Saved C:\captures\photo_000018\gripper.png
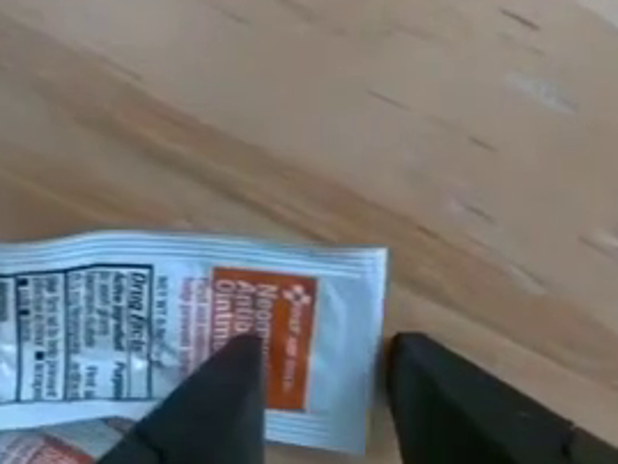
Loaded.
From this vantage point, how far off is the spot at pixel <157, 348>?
96mm

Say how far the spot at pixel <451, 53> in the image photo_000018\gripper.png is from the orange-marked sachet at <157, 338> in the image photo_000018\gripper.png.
51mm

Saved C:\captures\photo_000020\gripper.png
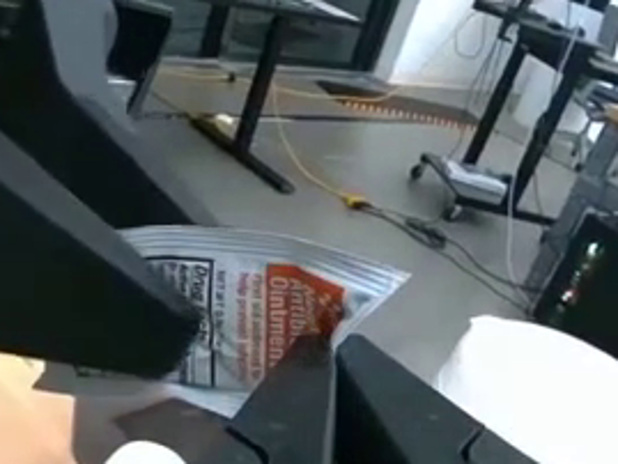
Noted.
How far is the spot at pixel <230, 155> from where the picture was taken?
3629mm

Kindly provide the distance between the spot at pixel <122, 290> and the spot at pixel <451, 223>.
3719mm

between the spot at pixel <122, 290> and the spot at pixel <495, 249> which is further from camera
The spot at pixel <495, 249>

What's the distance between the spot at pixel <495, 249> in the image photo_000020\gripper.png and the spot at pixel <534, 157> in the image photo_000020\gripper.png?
495mm

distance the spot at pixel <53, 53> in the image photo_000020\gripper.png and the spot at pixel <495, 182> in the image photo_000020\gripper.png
3738mm

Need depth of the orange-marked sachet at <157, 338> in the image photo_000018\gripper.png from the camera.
96mm

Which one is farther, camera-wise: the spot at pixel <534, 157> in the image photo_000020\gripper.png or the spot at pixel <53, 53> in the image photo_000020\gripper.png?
The spot at pixel <534, 157> in the image photo_000020\gripper.png

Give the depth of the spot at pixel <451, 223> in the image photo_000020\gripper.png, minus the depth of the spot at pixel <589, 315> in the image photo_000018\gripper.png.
3655mm

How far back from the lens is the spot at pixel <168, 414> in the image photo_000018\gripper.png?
77mm

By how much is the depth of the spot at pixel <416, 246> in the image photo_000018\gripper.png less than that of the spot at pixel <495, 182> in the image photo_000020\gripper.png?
3650mm

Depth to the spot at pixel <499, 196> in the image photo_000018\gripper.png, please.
91mm

